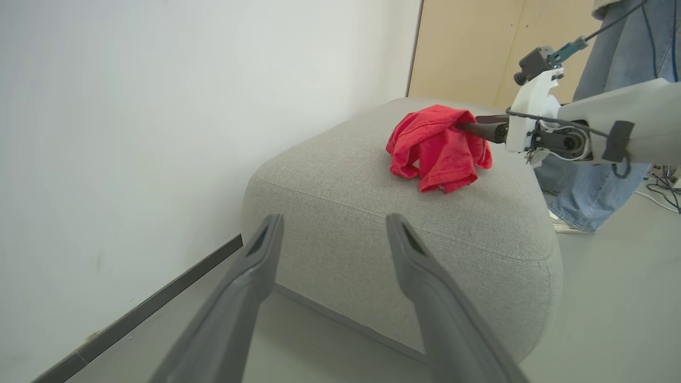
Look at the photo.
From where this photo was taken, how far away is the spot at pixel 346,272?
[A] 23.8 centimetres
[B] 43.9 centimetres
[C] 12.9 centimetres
B
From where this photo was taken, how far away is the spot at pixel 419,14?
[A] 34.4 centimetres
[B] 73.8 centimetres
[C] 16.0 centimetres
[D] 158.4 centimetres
D
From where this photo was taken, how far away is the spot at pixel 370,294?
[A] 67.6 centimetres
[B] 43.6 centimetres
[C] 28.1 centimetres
B
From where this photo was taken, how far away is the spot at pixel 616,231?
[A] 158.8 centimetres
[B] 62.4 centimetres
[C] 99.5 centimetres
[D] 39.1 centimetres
C
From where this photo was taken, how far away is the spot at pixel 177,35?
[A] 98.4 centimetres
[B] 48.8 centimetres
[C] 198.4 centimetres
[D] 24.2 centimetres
B
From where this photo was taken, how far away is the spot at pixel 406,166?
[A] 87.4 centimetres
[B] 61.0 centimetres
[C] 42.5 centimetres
C
